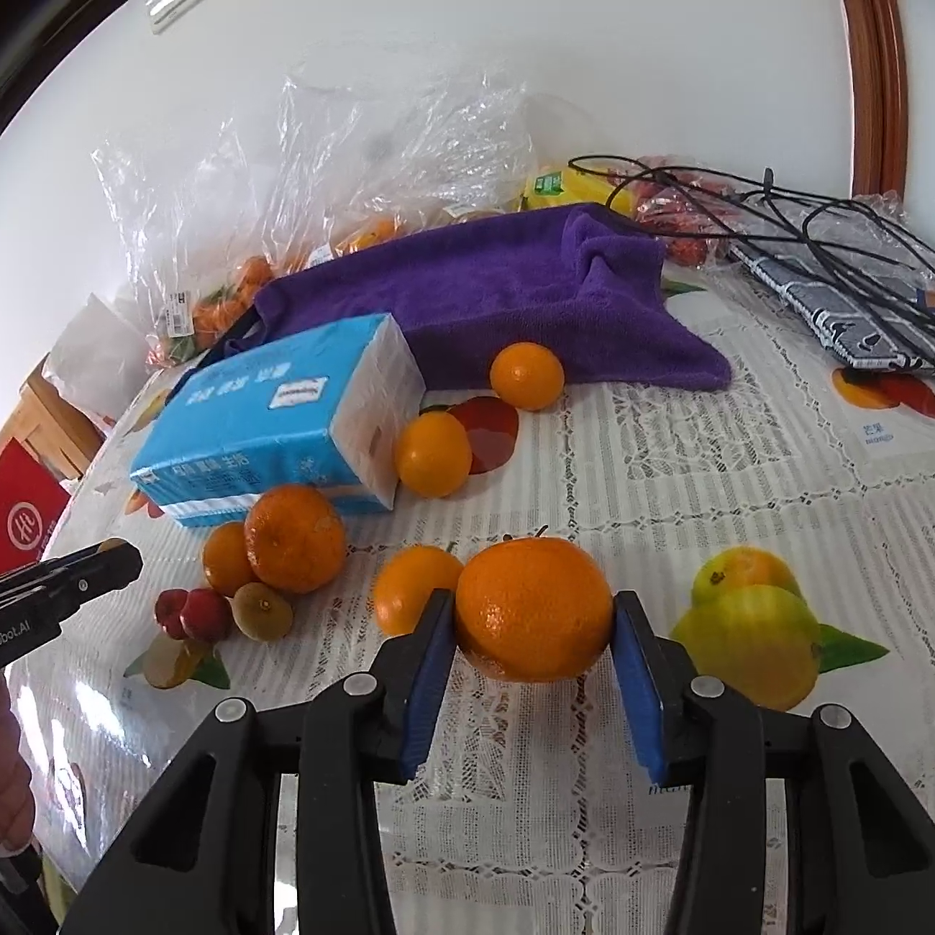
[request] Which way, left or right in the camera's view, would the bumpy orange at <534, 602> move if kicked on the side turned toward the blue tissue pack?
[reply] right
[request] If y increases upward from the bottom of the image, is the y of the blue tissue pack minus the y of the bumpy orange at <534, 602> negative or positive?
[reply] positive
[request] Suppose the frame gets spun around a half turn. Would the blue tissue pack then be to the left or right of the bumpy orange at <534, 602>?
[reply] right
[request] Sorting objects by depth in ascending order, with depth measured from the camera, which comes last, the bumpy orange at <534, 602> or the blue tissue pack?
[reply] the blue tissue pack
